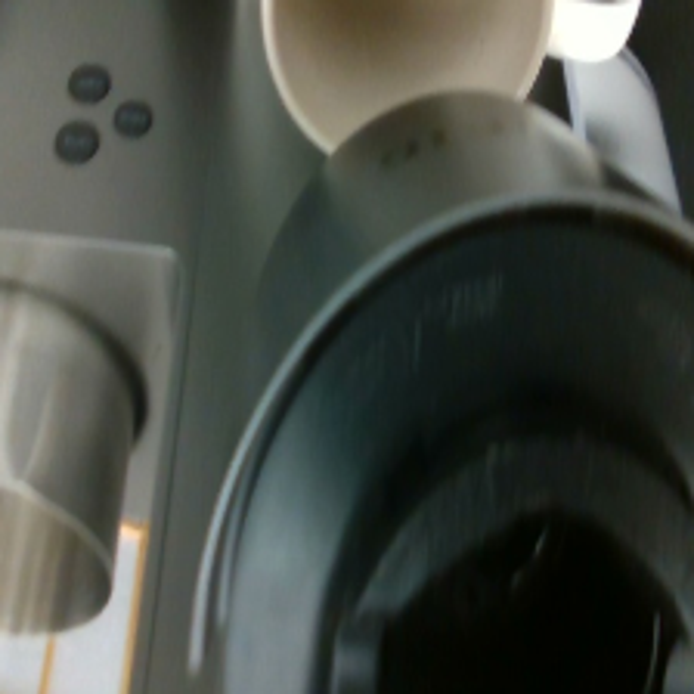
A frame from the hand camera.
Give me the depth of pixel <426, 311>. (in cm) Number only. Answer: 10.9
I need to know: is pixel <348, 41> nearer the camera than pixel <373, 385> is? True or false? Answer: False.
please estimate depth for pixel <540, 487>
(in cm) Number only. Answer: 11.0
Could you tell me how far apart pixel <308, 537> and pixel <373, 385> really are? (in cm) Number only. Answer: 1.9
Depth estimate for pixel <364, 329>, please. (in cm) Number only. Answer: 11.0
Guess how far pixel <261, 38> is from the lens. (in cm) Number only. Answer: 33.0
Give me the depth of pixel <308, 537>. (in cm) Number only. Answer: 11.5
